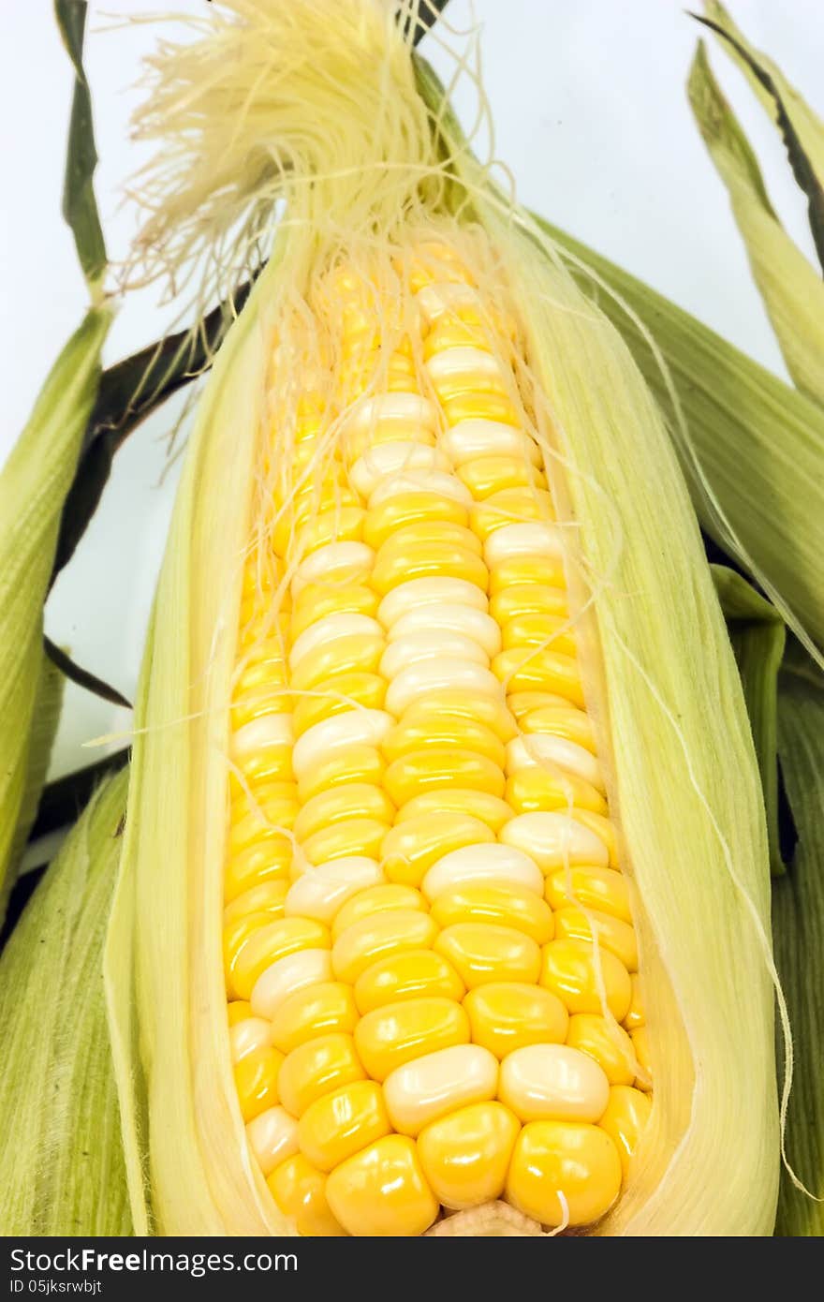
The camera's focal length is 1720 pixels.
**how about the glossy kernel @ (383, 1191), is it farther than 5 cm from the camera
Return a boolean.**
true

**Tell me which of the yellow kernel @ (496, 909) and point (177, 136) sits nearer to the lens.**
the yellow kernel @ (496, 909)

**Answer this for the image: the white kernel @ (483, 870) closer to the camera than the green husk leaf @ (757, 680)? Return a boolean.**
true

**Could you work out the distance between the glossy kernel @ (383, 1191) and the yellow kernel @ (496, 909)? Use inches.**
1 in

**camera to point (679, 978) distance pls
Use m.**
0.13 m

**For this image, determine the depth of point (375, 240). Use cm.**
18 cm

